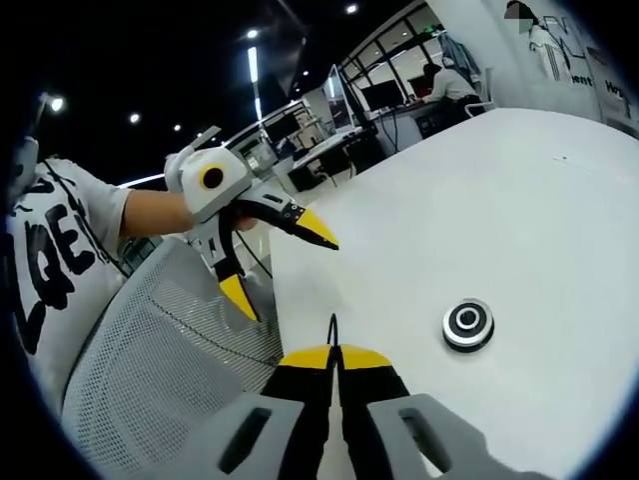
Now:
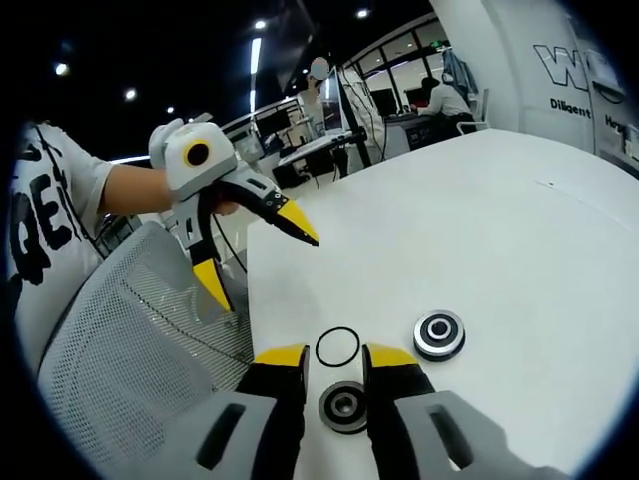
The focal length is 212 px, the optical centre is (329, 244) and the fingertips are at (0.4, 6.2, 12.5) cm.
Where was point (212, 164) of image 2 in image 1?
[227, 185]
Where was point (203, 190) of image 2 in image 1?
[222, 210]
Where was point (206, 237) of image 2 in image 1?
[229, 254]
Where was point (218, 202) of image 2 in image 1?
[237, 219]
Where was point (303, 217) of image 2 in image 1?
[321, 223]
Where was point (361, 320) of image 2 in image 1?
[389, 316]
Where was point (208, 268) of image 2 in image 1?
[233, 283]
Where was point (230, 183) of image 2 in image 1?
[247, 200]
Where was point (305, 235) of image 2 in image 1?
[324, 241]
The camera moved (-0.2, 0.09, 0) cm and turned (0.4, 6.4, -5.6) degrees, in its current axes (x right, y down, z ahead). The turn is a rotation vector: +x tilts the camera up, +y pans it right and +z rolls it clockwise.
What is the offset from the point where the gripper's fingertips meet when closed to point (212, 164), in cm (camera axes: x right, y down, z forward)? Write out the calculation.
In image 1: (227, 185)
Lens distortion: too large to triangulate
Estimated depth ≈ 17.4 cm
Right of the camera ≈ -11.5 cm
Down from the camera ≈ -7.9 cm
Offset = (right, down, depth) - fingertips = (-11.5, -7.9, 17.4) - (0.4, 6.2, 12.5) = (-11.9, -14.1, 4.9) cm
Would closing now pinch that exact spot? no
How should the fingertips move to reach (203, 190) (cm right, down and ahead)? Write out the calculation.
In image 1: (222, 210)
Lens distortion: too large to triangulate
Estimated depth ≈ 18.9 cm
Right of the camera ≈ -13.3 cm
Down from the camera ≈ -5.7 cm
Offset = (right, down, depth) - fingertips = (-13.3, -5.7, 18.9) - (0.4, 6.2, 12.5) = (-13.7, -11.9, 6.4) cm
Would closing now pinch that exact spot? no
